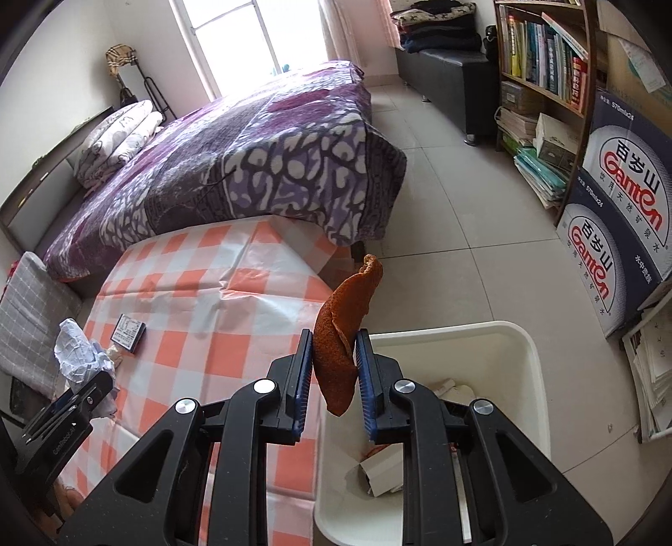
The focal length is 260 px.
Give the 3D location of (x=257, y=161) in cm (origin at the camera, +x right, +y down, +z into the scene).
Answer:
(-14.9, -21.3, 44.0)

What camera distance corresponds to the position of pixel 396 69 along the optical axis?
172.4 centimetres

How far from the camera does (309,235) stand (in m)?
0.505

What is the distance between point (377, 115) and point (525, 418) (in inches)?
63.05

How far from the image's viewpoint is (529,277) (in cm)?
52.2

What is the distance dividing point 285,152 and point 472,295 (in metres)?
0.502

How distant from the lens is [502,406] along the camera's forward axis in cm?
25.3

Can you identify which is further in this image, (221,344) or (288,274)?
(288,274)

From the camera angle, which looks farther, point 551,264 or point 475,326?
point 551,264

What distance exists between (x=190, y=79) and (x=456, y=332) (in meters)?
2.934

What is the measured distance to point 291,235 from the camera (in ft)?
1.535

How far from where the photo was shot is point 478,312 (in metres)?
0.513

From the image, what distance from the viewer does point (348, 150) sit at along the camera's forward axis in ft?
1.365

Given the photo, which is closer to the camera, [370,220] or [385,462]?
[385,462]

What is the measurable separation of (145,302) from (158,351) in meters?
0.116

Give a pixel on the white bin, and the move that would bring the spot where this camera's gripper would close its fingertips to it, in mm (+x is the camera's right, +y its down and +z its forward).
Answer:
(495, 340), offset (174, 36, 110)

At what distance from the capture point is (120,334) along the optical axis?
328mm

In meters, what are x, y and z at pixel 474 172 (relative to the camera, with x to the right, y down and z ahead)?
(0.512, -0.379, 0.810)
